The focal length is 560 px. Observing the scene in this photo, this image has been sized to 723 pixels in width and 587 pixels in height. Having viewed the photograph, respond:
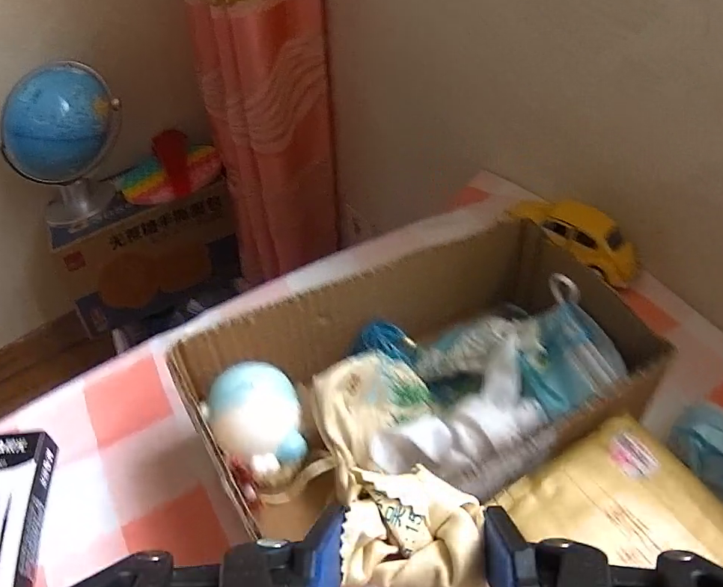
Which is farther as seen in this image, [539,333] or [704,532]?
[539,333]

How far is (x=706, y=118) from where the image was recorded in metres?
0.315

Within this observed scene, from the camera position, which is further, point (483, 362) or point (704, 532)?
point (483, 362)

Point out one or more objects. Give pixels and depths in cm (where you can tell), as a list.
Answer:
- cardboard box (636, 374)
- cream cloth pouch (415, 549): 13.1 cm
- blue-and-white plush toy (259, 414): 24.8 cm

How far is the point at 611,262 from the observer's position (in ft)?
1.252

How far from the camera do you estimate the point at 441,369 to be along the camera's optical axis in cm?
30.1

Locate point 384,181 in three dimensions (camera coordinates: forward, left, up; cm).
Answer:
(76.1, -2.9, 15.6)

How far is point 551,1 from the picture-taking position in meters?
0.395

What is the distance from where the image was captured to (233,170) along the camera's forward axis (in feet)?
2.855

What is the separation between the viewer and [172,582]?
3.29 inches

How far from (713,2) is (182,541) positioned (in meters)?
0.454

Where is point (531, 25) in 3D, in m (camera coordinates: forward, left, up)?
(0.424, -0.137, 0.236)

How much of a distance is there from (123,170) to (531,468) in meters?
1.058

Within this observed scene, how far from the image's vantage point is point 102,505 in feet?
0.926

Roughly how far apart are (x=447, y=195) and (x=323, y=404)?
1.416 ft

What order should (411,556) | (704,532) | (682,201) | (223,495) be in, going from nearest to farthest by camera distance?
(411,556)
(704,532)
(223,495)
(682,201)

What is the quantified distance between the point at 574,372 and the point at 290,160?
623 millimetres

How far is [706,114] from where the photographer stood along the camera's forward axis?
313 mm
